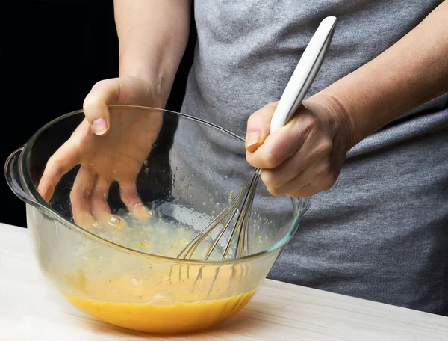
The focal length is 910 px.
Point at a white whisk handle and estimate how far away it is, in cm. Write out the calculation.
Location: (303, 73)
Endpoints: (273, 131), (333, 16)
Size in pixels = sqrt((333 - 273)^2 + (131 - 16)^2) = 130 px
Real size ≈ 10.7 cm
Distance from the camera = focal length * real size / size in pixels = 910 * 10.7 / 130 = 74.9 cm
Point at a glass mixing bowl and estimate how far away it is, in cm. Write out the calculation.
Location: (148, 242)
Endpoints: (5, 166), (272, 265)
Size in pixels = sqrt((272 - 5)^2 + (265 - 166)^2) = 285 px
Real size ≈ 26.9 cm
Distance from the camera = focal length * real size / size in pixels = 910 * 26.9 / 285 = 85.9 cm
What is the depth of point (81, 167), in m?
0.872
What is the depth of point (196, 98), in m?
1.154
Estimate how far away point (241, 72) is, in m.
1.064
